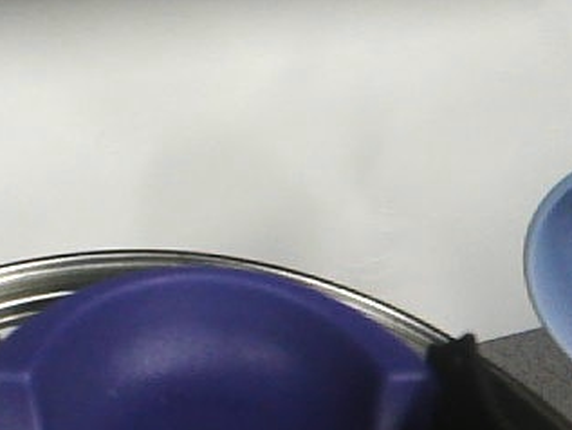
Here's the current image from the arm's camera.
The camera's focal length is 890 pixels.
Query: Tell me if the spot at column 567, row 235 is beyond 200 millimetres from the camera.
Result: Yes
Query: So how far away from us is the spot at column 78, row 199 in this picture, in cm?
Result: 42.1 centimetres
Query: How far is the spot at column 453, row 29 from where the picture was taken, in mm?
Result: 464 millimetres
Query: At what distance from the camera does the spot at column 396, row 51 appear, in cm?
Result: 45.5 centimetres
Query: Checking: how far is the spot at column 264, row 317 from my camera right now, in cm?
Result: 11.7 centimetres
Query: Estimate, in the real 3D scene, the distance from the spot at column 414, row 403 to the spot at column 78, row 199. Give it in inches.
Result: 13.1 inches
